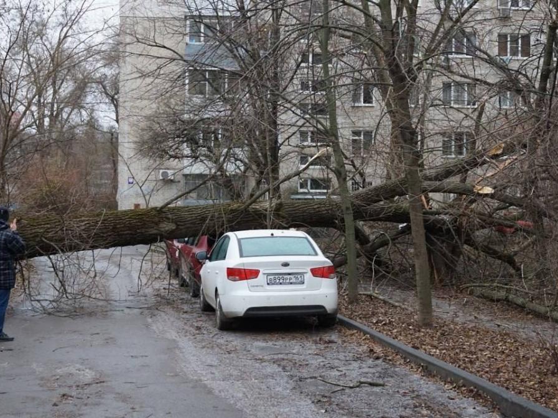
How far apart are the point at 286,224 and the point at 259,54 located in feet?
11.8

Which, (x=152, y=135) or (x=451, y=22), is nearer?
(x=451, y=22)

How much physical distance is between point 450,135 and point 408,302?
387cm

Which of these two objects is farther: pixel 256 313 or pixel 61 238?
pixel 61 238

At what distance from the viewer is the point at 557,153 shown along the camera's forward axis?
7.58 meters

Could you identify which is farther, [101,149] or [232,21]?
[101,149]

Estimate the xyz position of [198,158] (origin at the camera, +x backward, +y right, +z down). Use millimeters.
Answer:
(-19407, -2150, -1350)

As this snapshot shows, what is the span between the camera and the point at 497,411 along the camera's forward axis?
6.42 meters

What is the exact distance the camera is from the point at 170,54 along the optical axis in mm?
27486

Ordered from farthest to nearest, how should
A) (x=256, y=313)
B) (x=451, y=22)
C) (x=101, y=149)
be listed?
1. (x=101, y=149)
2. (x=451, y=22)
3. (x=256, y=313)

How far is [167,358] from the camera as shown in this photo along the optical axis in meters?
8.75

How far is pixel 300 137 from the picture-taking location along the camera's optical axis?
1755 centimetres

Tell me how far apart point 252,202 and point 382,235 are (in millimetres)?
3223

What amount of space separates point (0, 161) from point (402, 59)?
10.7 metres

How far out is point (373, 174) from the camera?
48.1 ft

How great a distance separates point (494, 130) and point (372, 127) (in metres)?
7.83

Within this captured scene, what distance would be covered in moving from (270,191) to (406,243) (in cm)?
345

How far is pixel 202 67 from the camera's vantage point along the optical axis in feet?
35.8

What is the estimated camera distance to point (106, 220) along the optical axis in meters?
13.5

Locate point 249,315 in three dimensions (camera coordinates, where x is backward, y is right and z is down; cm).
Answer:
(-1029, -42, 151)

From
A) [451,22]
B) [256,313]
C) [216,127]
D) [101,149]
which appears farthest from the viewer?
[101,149]

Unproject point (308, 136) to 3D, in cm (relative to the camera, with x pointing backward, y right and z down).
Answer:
(-1560, 64, -155)

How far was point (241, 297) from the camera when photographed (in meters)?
10.3
